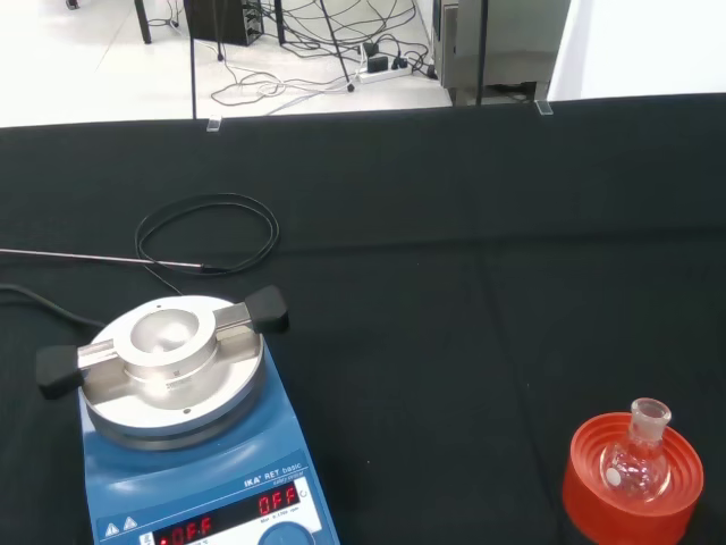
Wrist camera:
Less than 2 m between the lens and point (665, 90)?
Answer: Yes.
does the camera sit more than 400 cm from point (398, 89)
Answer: No.
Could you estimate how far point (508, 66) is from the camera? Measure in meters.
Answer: 2.560 m.
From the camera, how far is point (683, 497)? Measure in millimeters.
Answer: 501 mm.
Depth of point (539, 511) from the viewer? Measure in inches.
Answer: 21.5 in.
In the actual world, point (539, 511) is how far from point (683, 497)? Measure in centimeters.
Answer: 10.5 cm.
